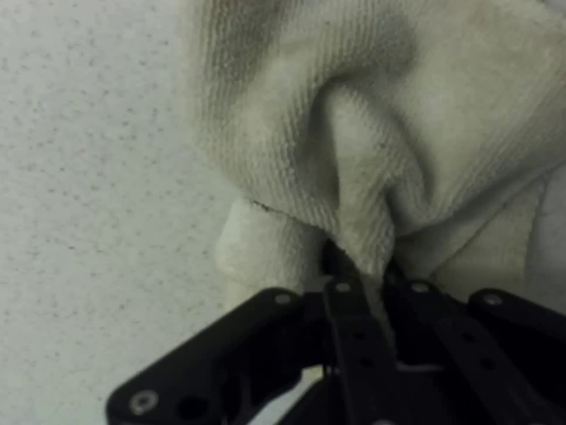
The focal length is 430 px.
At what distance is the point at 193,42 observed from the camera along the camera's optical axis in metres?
0.143

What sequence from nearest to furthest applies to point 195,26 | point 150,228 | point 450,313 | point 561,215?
1. point 450,313
2. point 195,26
3. point 561,215
4. point 150,228

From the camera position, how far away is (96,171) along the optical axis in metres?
0.175

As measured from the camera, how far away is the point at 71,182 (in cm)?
17.9

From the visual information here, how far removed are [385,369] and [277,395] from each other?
0.042 metres

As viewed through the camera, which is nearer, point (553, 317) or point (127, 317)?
point (553, 317)

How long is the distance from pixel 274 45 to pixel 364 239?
7.2 centimetres

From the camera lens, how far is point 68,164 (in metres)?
0.176

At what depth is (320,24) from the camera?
139 millimetres

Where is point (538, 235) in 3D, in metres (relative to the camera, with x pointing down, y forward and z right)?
(0.009, 0.164, 0.096)

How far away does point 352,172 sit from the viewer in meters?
0.145

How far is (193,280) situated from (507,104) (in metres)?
0.137

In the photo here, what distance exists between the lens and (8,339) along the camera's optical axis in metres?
0.218

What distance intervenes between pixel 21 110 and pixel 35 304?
9.5 cm

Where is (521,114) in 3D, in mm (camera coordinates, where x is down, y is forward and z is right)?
(-30, 135, 74)

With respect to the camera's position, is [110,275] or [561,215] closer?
[561,215]

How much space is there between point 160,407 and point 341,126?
99 millimetres

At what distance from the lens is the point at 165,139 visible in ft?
0.544

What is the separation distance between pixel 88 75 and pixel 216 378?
0.408 feet

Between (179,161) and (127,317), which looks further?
(127,317)

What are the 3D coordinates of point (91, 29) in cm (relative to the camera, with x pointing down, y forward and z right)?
(-6.5, 15.3, -6.8)

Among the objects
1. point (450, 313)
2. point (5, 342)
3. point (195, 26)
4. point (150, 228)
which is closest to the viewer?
point (450, 313)

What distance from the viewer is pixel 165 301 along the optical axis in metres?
0.195
